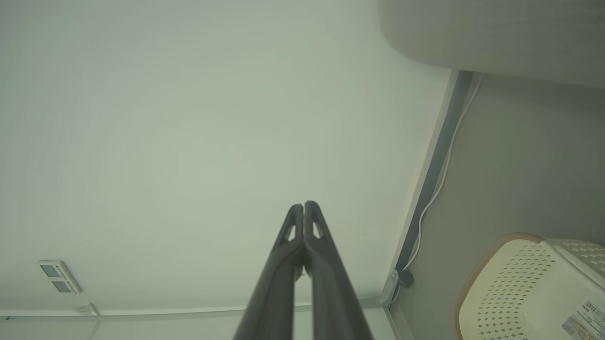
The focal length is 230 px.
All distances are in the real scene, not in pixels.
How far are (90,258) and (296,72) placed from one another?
932mm

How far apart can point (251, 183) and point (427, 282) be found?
703 mm

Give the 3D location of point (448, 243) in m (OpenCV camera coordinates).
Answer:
(0.462, 0.175, 0.720)

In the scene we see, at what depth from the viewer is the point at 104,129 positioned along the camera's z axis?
0.598m

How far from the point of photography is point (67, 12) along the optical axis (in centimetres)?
46.6

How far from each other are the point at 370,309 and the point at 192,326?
0.755 m

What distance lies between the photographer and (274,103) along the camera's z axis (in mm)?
610

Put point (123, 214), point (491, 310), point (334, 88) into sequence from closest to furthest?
point (491, 310) → point (334, 88) → point (123, 214)

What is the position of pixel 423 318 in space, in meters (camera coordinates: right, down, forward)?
(0.454, 0.482, 0.842)

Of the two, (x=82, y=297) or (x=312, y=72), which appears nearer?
(x=312, y=72)

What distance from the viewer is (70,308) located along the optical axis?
90.6 centimetres

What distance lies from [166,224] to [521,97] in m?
1.008

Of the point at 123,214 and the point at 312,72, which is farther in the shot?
the point at 123,214

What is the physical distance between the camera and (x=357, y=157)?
0.711m

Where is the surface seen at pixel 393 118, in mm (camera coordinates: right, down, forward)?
(266, -198, 666)

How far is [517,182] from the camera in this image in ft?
1.637

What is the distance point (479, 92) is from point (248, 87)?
60.2cm

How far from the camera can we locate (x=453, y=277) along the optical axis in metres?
0.697

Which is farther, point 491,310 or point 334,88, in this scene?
point 334,88

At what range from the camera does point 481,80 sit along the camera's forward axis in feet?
1.928

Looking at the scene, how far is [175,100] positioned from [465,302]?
799 millimetres

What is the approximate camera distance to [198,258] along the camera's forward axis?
838mm

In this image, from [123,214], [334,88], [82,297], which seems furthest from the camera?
[82,297]
